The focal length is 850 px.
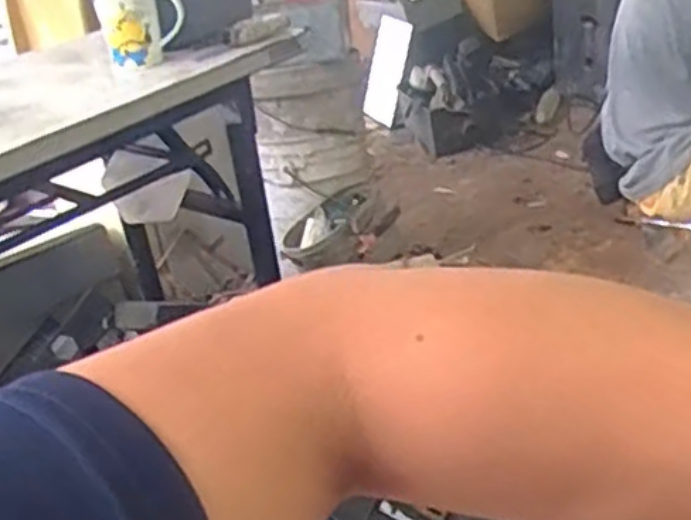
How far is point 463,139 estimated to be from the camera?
257.6cm

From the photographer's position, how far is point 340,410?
233mm

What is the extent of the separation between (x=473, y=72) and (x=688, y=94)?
1.153 meters

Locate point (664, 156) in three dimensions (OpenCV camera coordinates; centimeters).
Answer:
(57.7, -18.7, 153.1)

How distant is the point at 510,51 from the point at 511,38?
1.62 inches

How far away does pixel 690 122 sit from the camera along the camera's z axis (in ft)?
4.860

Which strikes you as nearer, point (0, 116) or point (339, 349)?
point (339, 349)

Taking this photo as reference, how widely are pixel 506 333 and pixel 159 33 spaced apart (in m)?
0.991

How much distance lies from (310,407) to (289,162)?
151.9cm

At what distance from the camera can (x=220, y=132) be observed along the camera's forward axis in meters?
1.232

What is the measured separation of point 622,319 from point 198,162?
1.058 m

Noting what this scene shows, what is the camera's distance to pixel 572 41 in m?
2.654

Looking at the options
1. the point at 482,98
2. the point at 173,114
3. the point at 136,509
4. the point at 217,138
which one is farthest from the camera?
the point at 482,98

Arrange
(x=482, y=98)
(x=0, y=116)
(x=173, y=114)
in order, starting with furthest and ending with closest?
1. (x=482, y=98)
2. (x=173, y=114)
3. (x=0, y=116)

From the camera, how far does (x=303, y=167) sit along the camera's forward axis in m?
1.722

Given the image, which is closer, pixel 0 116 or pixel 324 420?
pixel 324 420

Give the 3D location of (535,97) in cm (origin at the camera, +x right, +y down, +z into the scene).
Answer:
(59.8, -51.1, 265.2)

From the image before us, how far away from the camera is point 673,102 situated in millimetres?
1485

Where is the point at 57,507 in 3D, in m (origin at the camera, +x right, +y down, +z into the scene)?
(-0.063, 0.054, 0.185)

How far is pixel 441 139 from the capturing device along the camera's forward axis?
8.320 ft

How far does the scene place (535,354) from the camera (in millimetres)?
235

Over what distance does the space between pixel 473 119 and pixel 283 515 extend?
7.985 ft

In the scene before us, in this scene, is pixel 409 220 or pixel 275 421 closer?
pixel 275 421
